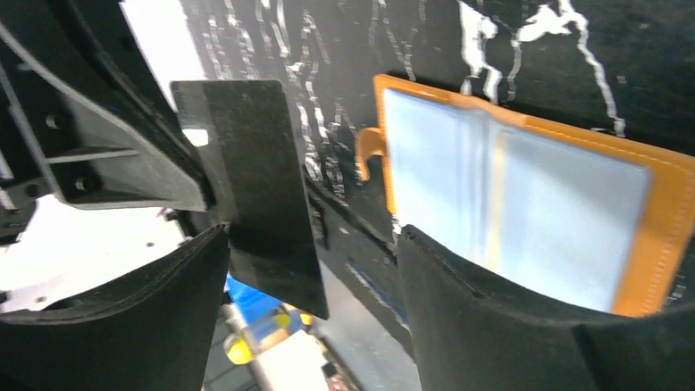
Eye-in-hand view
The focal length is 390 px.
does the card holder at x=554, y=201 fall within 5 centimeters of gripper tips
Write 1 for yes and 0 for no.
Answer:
0
